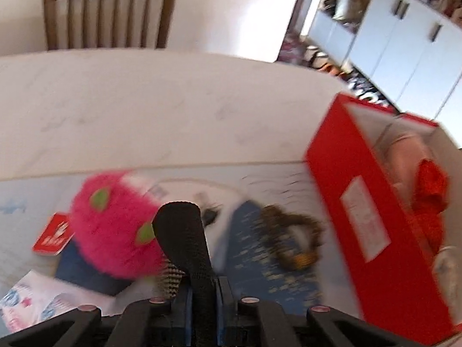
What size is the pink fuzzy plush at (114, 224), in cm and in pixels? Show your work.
True span ~ 7.8 cm
Edges: (111, 172), (119, 278)
Span in pixels = sqrt((119 - 111)**2 + (278 - 172)**2) = 106 px
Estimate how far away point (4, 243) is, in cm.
26.2
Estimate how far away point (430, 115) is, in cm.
167.8
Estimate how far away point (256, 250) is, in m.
0.311
